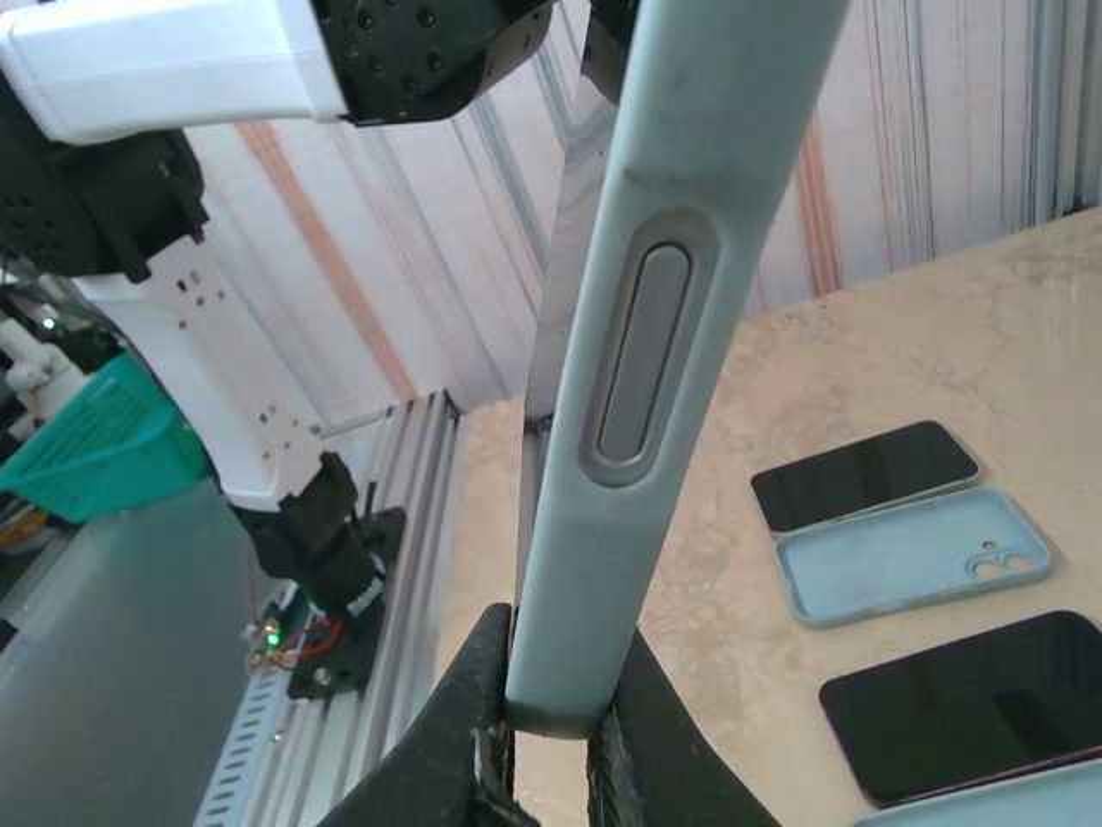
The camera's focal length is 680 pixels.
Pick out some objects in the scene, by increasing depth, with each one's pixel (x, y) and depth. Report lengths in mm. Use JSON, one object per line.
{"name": "black smartphone", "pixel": [1021, 698], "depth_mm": 343}
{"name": "black smartphone", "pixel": [906, 462], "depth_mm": 489}
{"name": "teal plastic basket", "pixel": [119, 443], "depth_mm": 988}

